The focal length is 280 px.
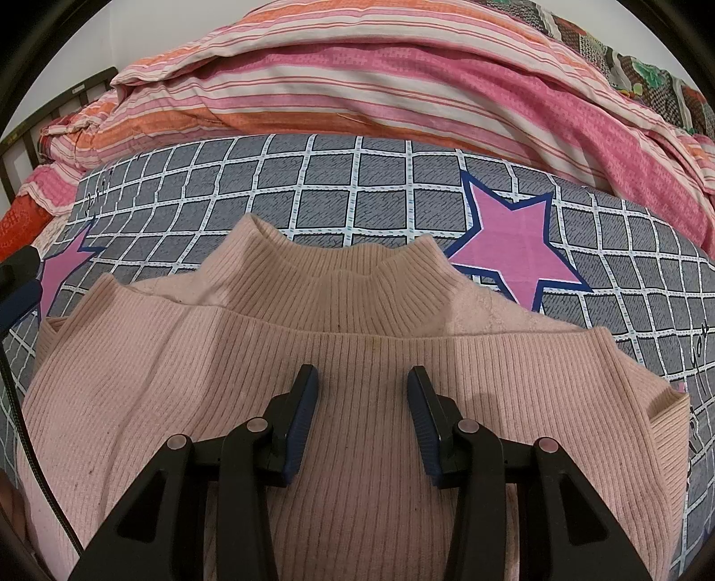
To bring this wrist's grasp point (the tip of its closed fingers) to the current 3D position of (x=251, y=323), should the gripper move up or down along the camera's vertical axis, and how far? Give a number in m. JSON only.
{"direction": "up", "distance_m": 0.027}

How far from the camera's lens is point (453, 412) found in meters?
0.09

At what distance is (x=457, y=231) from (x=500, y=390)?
0.11m

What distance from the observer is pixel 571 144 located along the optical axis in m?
0.16

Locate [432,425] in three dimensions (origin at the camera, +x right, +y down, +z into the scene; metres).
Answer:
(0.022, 0.039, 0.081)

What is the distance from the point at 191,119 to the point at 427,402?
379mm

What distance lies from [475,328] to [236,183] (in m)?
0.22

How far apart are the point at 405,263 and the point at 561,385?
0.11 meters

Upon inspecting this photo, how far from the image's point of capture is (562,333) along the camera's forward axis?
0.13m

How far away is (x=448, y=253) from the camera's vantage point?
17.3 centimetres

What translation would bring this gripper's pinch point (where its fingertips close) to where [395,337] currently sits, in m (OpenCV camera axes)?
(0.015, -0.020, 0.006)

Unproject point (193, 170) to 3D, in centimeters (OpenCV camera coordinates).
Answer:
(-16.9, -13.4, 21.4)

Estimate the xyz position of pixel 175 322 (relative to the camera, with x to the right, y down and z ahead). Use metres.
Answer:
(-0.104, 0.010, 0.127)

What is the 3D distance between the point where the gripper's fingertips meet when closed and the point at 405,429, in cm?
3.2

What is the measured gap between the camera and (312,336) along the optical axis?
0.13 meters

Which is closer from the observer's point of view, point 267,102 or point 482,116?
point 482,116

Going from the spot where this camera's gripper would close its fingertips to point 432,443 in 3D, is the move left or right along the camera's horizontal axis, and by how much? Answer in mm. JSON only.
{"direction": "right", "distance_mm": 20}

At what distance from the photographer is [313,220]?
0.618ft

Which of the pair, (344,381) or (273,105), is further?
(273,105)

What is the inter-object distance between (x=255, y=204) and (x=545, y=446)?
9.14 inches

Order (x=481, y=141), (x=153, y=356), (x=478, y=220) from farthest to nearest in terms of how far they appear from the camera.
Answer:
(x=481, y=141), (x=478, y=220), (x=153, y=356)

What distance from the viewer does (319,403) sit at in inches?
4.56

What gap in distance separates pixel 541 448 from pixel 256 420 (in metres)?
0.09

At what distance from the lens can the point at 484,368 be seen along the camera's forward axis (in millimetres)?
120

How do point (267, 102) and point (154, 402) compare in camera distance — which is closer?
point (154, 402)

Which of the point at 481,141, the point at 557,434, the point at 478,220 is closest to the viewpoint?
the point at 557,434

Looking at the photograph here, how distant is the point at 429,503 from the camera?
0.09m
